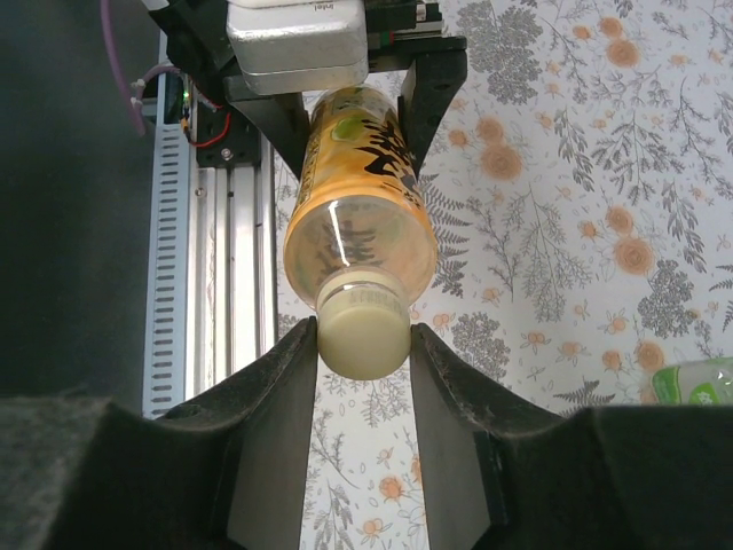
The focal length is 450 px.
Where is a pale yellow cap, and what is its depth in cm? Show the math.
Position in the image: (362, 306)
Endpoints: (363, 270), (363, 379)
Span in pixels = 379 - 270 = 109 px
Actual span: about 3.5 cm
Distance = focal length * actual span / span in pixels = 450 * 3.5 / 109 = 14.4 cm
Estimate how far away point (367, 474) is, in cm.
41.8
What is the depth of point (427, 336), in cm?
12.8
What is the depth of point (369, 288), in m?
0.142
